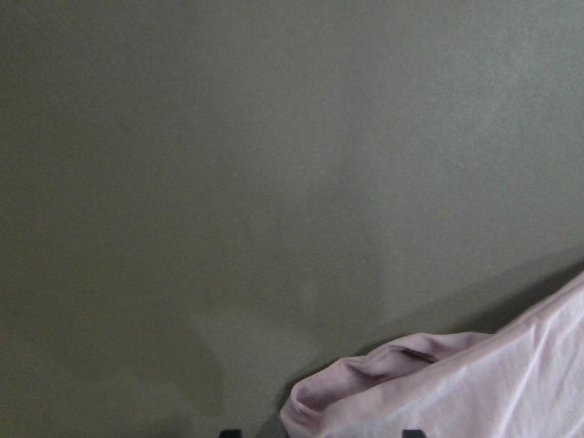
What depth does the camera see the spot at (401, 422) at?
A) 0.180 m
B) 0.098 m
A
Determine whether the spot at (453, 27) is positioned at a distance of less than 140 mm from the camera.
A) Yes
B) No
B
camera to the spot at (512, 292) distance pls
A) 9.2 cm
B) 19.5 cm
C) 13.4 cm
B
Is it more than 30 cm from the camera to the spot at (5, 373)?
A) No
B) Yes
A
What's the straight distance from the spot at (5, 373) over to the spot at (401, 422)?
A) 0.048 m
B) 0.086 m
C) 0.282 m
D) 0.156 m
D
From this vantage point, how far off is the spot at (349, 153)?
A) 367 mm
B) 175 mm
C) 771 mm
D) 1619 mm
B
